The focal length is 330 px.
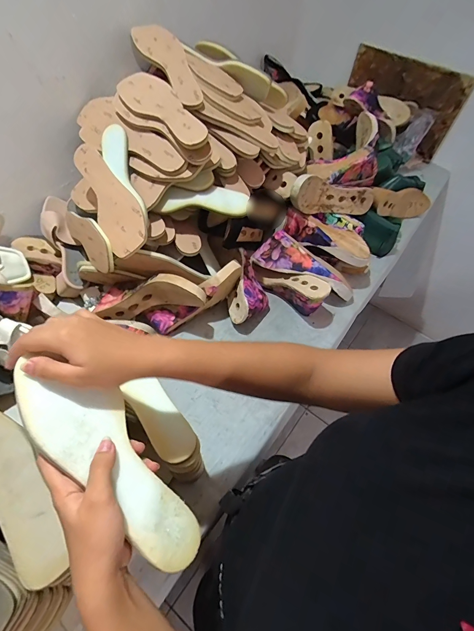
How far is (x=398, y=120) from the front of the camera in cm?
105.5

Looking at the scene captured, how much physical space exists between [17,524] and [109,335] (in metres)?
0.234

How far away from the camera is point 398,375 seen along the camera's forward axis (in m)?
0.280

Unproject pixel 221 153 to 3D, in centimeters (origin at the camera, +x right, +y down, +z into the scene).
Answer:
(-3.2, -33.7, 67.8)

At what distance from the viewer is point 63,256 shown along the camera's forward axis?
0.716 m

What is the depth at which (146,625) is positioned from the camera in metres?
0.258

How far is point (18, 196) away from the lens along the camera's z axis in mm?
712

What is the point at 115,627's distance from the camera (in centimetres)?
24.4

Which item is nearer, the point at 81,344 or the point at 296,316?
the point at 81,344

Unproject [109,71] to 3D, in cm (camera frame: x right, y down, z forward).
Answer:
(-28.1, -53.6, 71.7)

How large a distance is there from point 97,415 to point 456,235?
1.558m

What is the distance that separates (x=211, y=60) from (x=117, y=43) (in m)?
0.201

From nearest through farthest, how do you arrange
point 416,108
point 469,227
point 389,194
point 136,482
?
1. point 136,482
2. point 389,194
3. point 416,108
4. point 469,227

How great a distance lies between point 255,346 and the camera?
373mm

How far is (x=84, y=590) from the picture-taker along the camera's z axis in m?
0.247

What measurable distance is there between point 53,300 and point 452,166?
1.297 meters

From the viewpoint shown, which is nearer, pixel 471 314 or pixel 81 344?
pixel 81 344

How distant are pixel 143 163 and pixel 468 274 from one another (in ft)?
5.038

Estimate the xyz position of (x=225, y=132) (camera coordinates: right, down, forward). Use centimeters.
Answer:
(-2.2, -36.8, 65.4)

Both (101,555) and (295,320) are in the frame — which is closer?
(101,555)

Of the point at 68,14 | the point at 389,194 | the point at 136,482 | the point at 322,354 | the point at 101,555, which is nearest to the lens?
the point at 101,555

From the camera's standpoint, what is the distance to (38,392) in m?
0.300

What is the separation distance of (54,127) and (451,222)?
1410 millimetres
